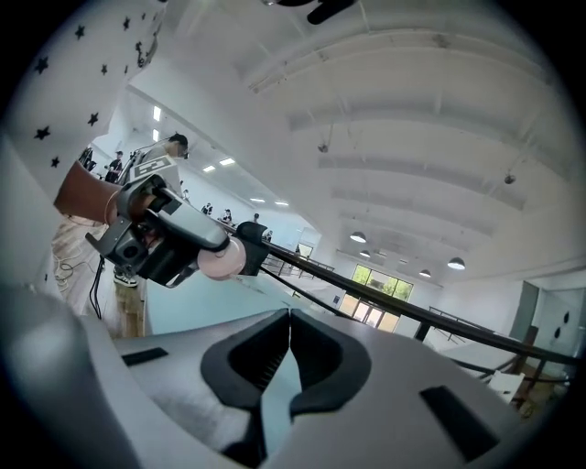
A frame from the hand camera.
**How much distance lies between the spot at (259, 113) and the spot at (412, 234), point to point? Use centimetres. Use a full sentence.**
The real-world distance between the spot at (259, 113) and the spot at (412, 234) is approximately 620.1 centimetres.

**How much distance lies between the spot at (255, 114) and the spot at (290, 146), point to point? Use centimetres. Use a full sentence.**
The real-world distance between the spot at (255, 114) and the spot at (290, 146) is approximately 119.1 centimetres.

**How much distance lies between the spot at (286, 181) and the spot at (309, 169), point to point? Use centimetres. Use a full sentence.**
The real-world distance between the spot at (286, 181) and the spot at (309, 169) is approximately 107.6 centimetres.

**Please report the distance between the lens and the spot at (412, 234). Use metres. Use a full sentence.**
Looking through the camera, the spot at (412, 234) is about 4.371 metres away.

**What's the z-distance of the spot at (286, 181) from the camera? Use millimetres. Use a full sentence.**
Looking through the camera, the spot at (286, 181) is about 3504 millimetres away.

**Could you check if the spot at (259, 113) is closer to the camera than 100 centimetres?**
nope

